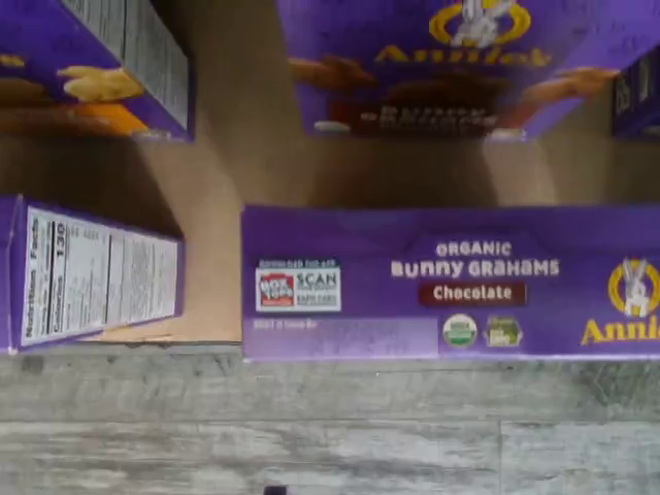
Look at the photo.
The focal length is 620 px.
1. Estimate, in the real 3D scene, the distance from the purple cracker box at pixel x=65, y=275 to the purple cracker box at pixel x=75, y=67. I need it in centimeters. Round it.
approximately 9 cm
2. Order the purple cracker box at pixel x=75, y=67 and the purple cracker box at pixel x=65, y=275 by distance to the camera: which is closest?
the purple cracker box at pixel x=65, y=275
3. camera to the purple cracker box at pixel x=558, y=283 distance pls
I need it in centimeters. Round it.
approximately 18 cm
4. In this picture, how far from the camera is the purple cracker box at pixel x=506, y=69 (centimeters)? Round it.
approximately 26 cm
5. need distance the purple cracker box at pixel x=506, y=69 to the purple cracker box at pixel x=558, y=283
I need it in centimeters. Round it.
approximately 11 cm
